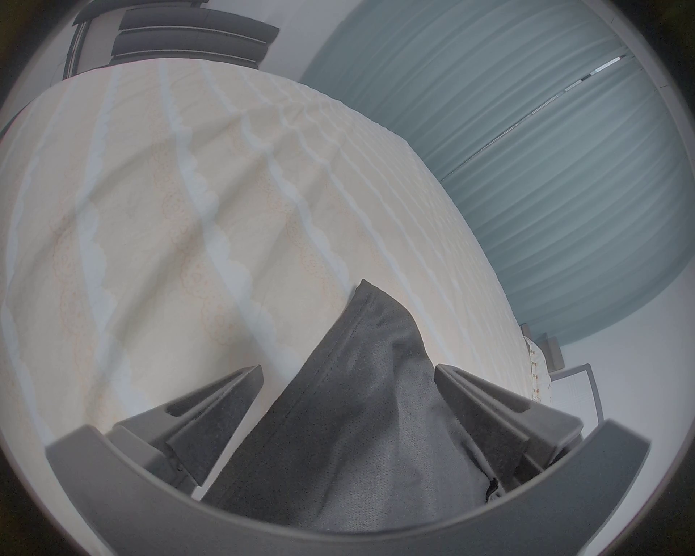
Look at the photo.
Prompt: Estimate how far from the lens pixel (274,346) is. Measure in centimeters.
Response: Its depth is about 9.6 cm.

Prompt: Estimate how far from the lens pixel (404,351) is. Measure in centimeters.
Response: Its depth is about 14.7 cm.

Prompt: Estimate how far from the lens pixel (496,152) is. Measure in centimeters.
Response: Its depth is about 83.1 cm.

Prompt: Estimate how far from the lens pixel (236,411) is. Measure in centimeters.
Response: Its depth is about 6.2 cm.

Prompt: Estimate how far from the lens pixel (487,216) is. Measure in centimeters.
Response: Its depth is about 103.8 cm.

